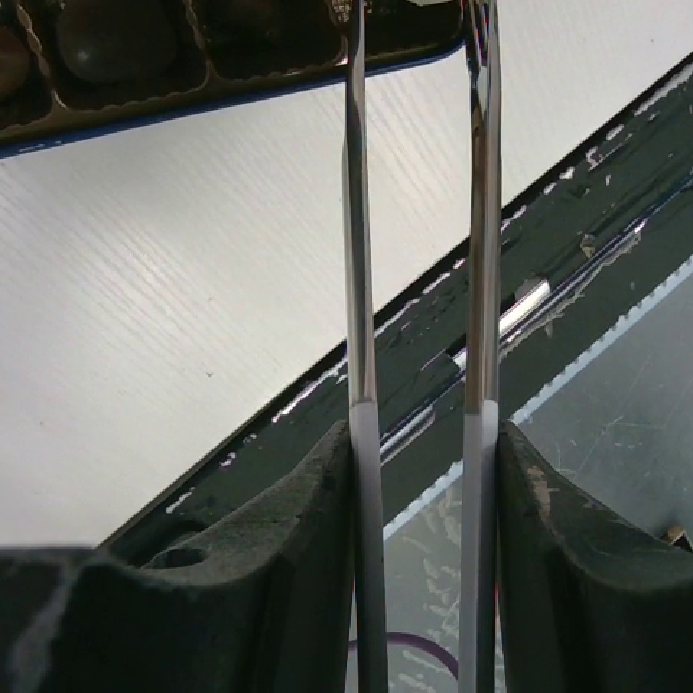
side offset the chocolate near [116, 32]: Left: 9.5cm
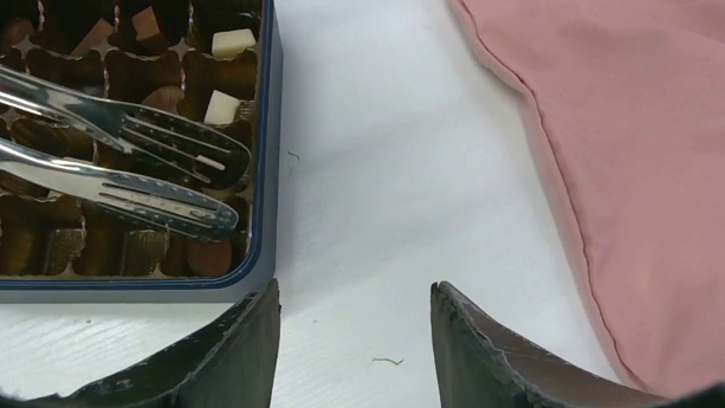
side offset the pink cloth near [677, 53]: Right: 19.1cm
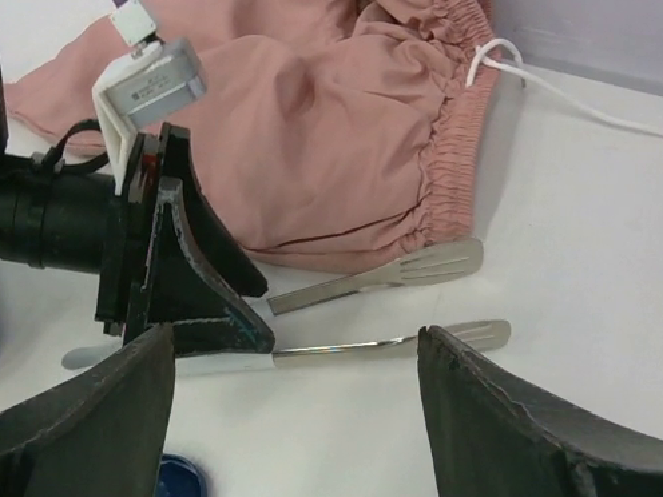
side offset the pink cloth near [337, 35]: Right: 3.4cm
